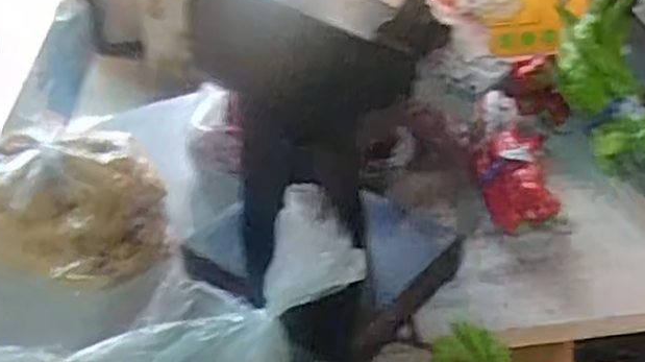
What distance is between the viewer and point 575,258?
0.945 m

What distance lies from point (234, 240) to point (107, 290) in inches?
6.61

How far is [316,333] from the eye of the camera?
0.855m

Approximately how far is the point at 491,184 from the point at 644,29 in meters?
0.345

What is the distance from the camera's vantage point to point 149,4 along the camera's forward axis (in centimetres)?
278.4

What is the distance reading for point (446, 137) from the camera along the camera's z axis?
104.0 centimetres

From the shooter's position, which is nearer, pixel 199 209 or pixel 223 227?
pixel 223 227

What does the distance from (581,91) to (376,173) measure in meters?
0.316

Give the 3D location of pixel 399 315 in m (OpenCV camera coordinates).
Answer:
(0.085, 0.148, 0.873)

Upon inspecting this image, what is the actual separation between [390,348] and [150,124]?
23.92 inches

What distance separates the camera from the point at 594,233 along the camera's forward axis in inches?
38.05

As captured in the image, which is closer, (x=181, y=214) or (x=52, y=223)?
(x=52, y=223)

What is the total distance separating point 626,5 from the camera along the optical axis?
43.29 inches

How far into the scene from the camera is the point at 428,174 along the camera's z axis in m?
1.110

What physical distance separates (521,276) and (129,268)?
46.2 cm

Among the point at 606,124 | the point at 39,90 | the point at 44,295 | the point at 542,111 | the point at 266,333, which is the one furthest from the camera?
the point at 39,90

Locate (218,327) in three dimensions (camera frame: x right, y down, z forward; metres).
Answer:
(-0.093, 0.131, 0.717)

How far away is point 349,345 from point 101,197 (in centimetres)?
34.1

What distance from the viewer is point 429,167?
1.103m

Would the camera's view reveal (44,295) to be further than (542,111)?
No

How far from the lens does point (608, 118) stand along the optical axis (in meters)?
1.048

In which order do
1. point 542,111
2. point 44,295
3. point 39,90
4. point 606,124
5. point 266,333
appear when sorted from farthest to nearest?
1. point 39,90
2. point 542,111
3. point 606,124
4. point 44,295
5. point 266,333

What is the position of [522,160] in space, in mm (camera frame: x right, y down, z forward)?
(256, -27, 1011)
